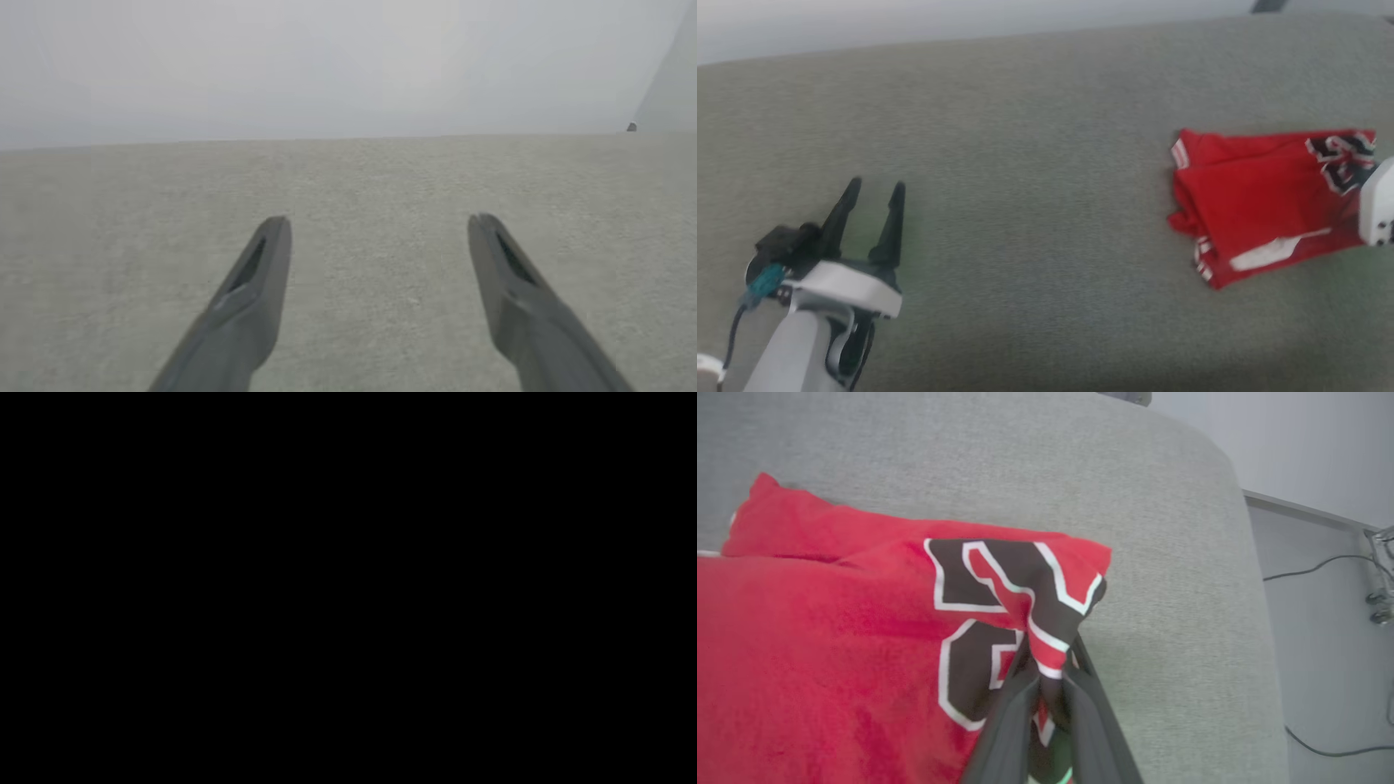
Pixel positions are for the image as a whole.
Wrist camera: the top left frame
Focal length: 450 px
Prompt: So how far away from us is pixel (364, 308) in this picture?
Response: 20.9 cm

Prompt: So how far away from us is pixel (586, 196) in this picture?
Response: 29.6 cm

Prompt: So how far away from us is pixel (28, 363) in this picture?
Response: 18.8 cm

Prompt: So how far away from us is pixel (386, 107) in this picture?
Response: 50.9 cm

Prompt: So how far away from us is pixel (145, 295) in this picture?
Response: 21.5 cm

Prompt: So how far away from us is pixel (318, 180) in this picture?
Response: 28.8 cm

